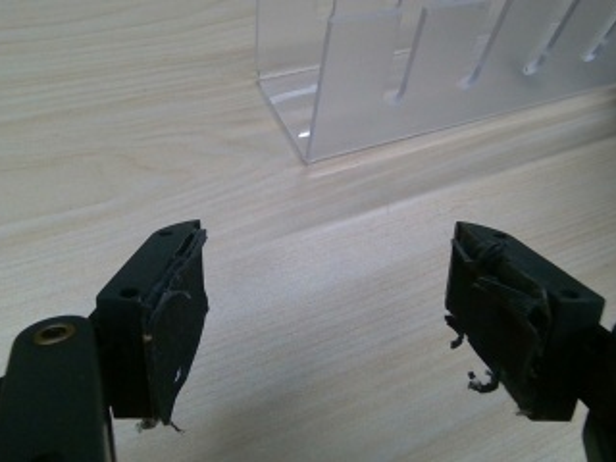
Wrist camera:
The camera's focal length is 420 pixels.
Question: Could you check if point column 538, row 116 is closer to the camera than 0.1 metres?
A: Yes
B: No
Answer: B: No

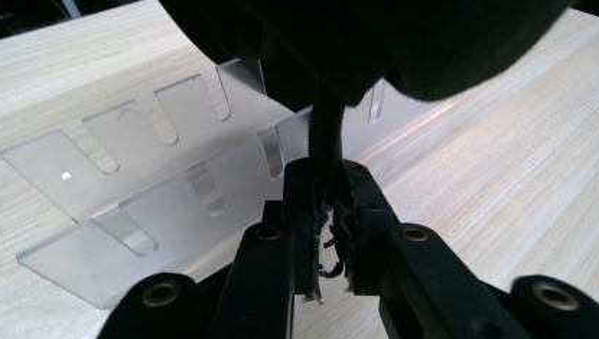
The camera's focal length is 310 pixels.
Question: Could you check if point column 269, row 253 is closer to the camera than 0.05 metres?
A: Yes
B: No
Answer: B: No

